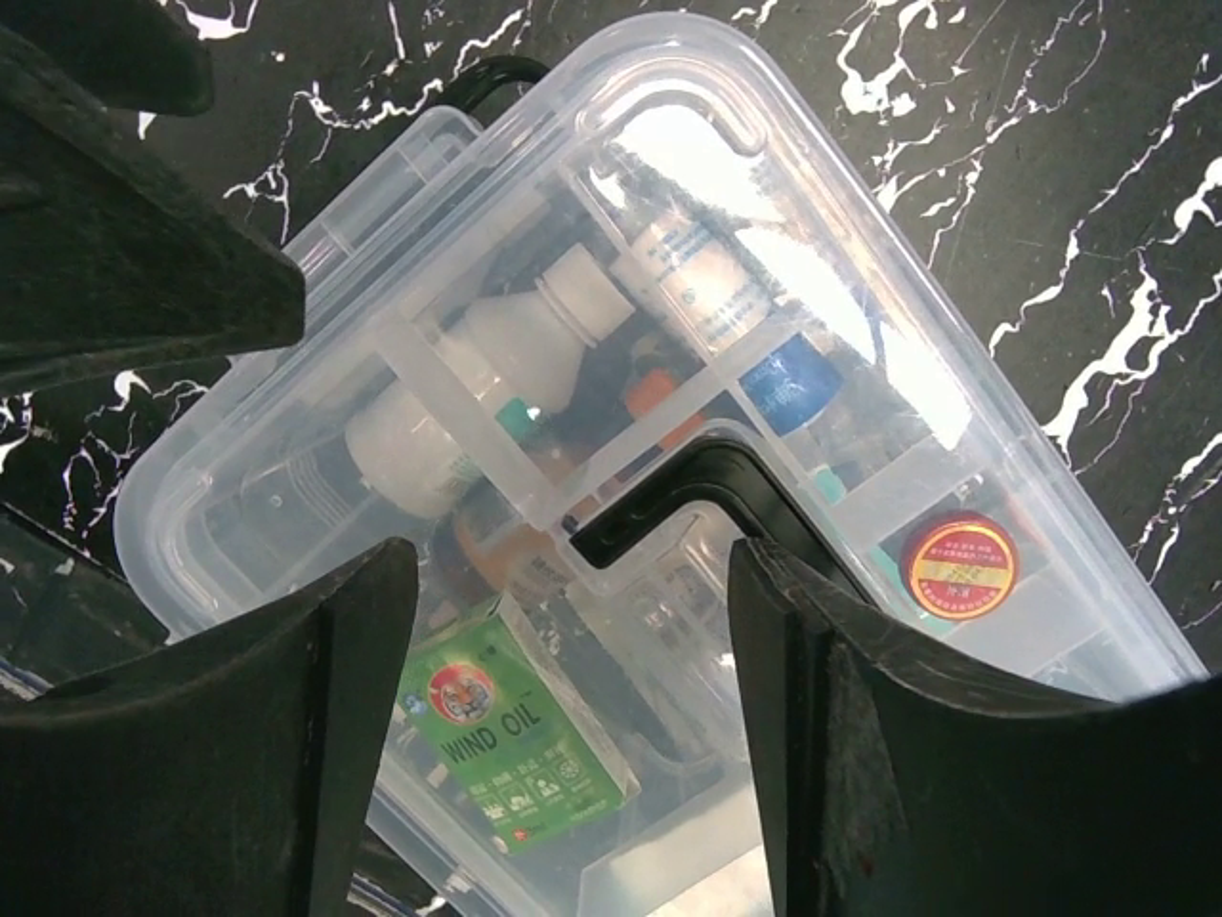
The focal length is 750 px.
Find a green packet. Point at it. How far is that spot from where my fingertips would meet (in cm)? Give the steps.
Where the fingertips would meet: pixel (571, 550), depth ≈ 14.9 cm
Green packet: pixel (485, 696), depth ≈ 16.9 cm
Ahead = object depth - fingertip depth = 16.9 - 14.9 = 2.0 cm
Right of the fingertips ≈ -2.0 cm
Down from the fingertips ≈ 3.5 cm
Total distance = √(ahead² + right² + down²) = √(2.0² + (-2.0)² + 3.5²) = 4.5 cm
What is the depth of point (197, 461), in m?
0.151
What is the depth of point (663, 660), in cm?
16.0
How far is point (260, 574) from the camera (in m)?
0.159
